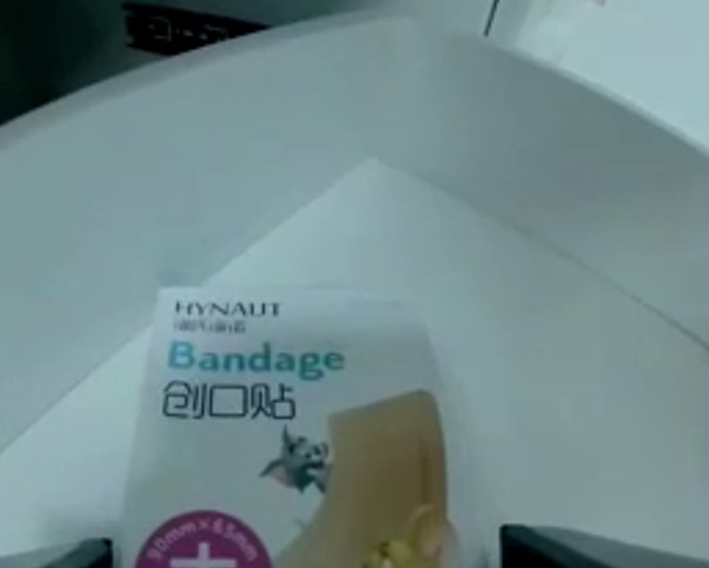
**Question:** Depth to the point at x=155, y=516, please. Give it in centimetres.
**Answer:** That's 7.8 centimetres.

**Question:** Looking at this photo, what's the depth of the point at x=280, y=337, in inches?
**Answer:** Roughly 4.6 inches from the viewpoint.

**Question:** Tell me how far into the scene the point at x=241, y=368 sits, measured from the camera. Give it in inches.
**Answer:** 4.3 inches.

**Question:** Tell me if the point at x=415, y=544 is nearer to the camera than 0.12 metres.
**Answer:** Yes

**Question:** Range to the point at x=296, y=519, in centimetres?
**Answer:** The camera is 8.5 centimetres from the point at x=296, y=519.

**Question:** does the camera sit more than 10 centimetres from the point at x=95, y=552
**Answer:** No

